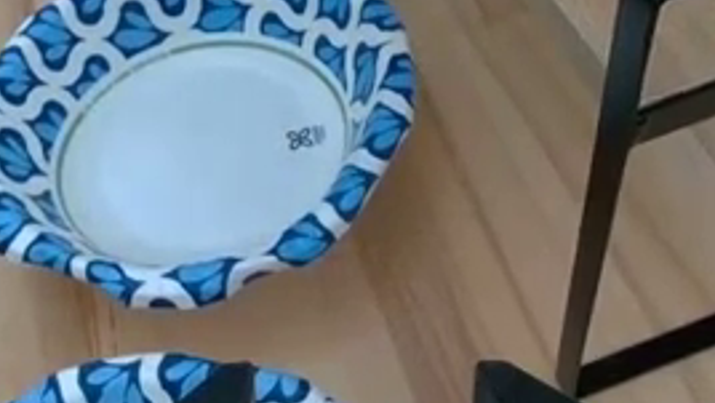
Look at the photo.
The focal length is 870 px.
From the camera's point of view, how much farther is point (x=556, y=236) than point (x=305, y=393)? A rough figure will do.
7 centimeters.
Point (x=89, y=174) vs point (x=441, y=334): is the first one nearer the camera?
No.
the depth at point (x=561, y=97)? A rough figure will do.
38 centimeters.
Using depth, how far is point (x=561, y=97) from point (x=158, y=345)? A rough figure will do.
20 centimeters.
How long would a straight line from point (x=89, y=174) to point (x=441, y=334) be? A rough figure will do.
17 centimeters.
What's the distance to point (x=158, y=345) from the camera position? A rough figure will do.
33 centimeters.
Between point (x=556, y=236) and point (x=305, y=393), what's the distance? A rough figure will do.
13 centimeters.
How far from the camera would you say point (x=44, y=286) is? A rough figure will do.
35 centimeters.
